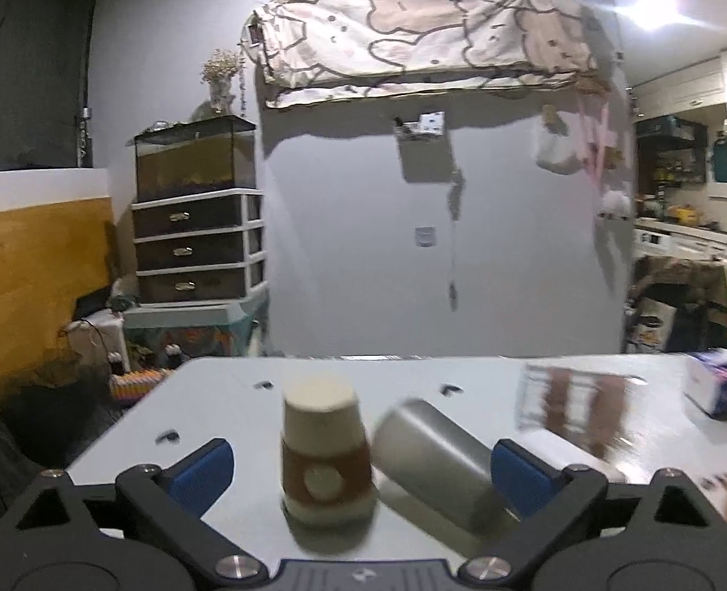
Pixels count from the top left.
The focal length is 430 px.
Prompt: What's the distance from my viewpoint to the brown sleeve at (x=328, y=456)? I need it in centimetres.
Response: 29.3 cm

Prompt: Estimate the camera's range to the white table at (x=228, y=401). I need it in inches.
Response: 20.6 in

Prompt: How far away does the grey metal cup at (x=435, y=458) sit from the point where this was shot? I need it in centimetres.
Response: 30.0 cm

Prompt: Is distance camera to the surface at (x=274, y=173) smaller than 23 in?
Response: No

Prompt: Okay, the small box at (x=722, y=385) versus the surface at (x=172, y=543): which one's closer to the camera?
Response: The surface at (x=172, y=543)

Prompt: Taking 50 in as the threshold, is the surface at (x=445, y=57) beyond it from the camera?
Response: No

